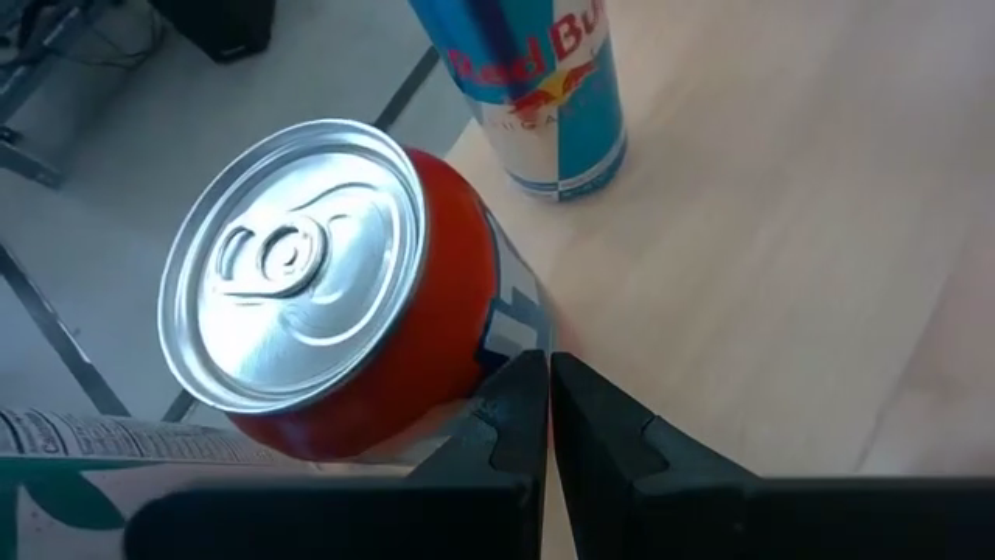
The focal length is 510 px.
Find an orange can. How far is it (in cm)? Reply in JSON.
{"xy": [353, 297], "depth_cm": 9.8}
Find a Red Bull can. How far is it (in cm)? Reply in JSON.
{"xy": [523, 47], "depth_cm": 13.0}
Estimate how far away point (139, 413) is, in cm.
157.5
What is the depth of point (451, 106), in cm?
156.7
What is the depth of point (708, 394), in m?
0.167
